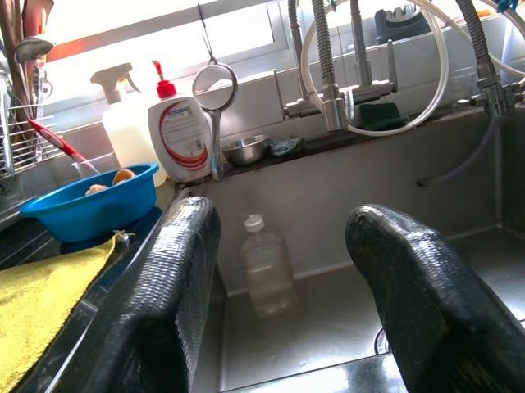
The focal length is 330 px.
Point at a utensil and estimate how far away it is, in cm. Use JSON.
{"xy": [247, 151], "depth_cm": 53.1}
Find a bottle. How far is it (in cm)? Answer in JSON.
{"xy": [268, 276], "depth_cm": 52.2}
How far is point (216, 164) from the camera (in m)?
0.536
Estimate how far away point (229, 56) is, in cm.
63.3
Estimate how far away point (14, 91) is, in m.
0.464
